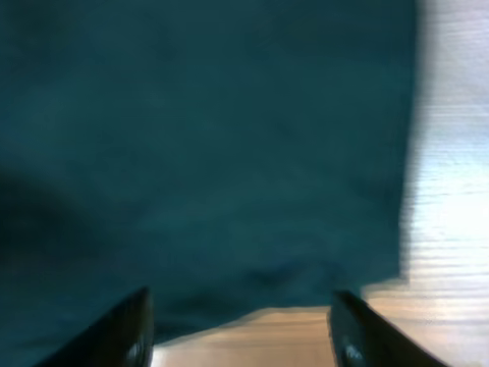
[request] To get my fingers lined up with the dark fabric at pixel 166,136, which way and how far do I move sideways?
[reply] 5.0cm to the left.
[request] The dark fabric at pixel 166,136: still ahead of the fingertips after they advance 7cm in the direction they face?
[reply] Yes.
